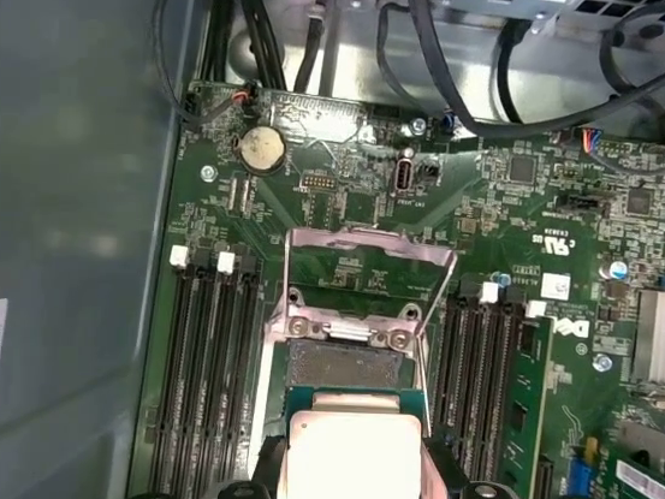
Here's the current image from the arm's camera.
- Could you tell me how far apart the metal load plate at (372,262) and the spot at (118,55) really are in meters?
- around 0.132 metres
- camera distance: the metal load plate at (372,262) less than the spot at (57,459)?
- no
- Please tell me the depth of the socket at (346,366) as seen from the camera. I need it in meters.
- around 0.214 metres
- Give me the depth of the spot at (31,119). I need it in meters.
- around 0.116 metres
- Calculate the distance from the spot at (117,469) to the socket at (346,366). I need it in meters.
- around 0.114 metres
